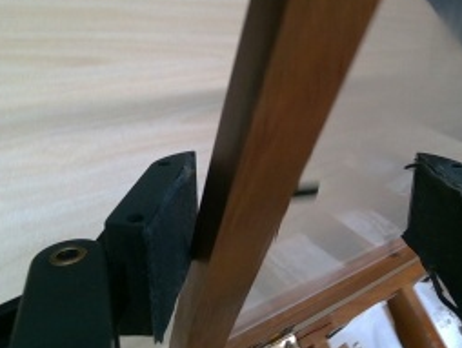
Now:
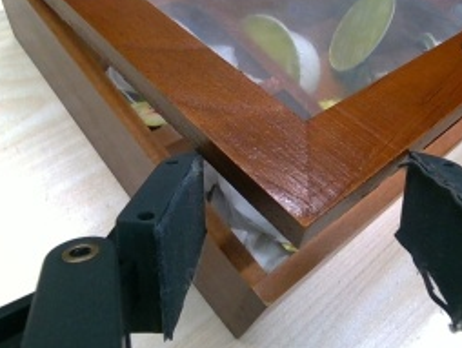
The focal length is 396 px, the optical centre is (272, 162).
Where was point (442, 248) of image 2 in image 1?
on the gripper
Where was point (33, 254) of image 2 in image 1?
out of view
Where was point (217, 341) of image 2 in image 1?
out of view
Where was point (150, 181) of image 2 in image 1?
on the gripper
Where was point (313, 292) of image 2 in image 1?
out of view
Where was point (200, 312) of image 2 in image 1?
out of view
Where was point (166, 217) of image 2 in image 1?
on the gripper
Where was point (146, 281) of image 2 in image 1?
on the gripper
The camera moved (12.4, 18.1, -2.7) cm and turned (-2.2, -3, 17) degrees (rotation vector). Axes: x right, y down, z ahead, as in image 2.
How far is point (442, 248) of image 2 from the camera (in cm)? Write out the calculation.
In image 1: it moves with the camera, so can't triangulate
Depth ≈ 8.2 cm
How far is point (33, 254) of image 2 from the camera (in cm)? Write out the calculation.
In image 1: out of view, so can't triangulate
Depth ≈ 15.2 cm
